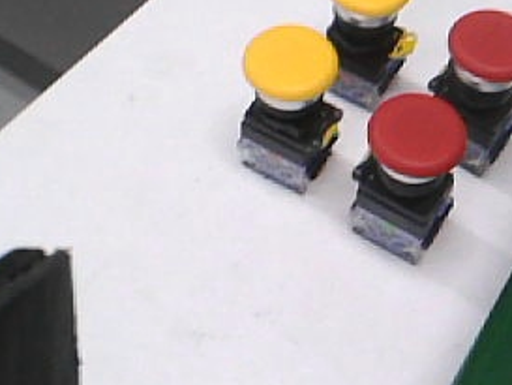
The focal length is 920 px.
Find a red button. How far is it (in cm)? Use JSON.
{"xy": [417, 130], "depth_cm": 34.6}
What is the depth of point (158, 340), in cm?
36.5
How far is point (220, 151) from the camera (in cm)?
42.1
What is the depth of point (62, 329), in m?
0.102
